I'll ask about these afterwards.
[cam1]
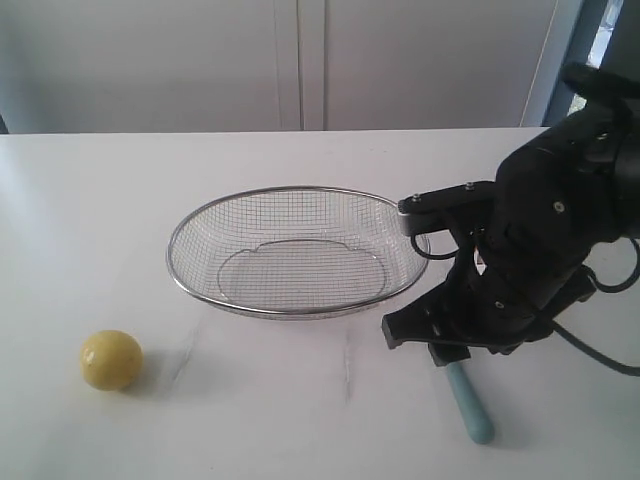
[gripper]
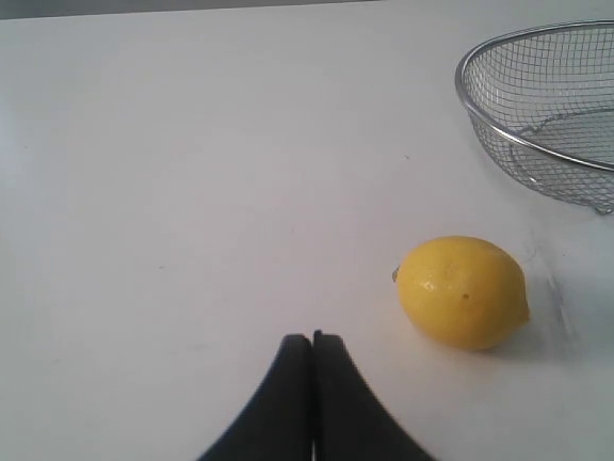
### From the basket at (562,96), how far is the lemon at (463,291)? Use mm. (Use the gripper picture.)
287 mm

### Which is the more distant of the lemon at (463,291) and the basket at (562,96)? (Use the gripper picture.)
The basket

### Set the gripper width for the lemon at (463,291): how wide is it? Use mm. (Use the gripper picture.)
57 mm

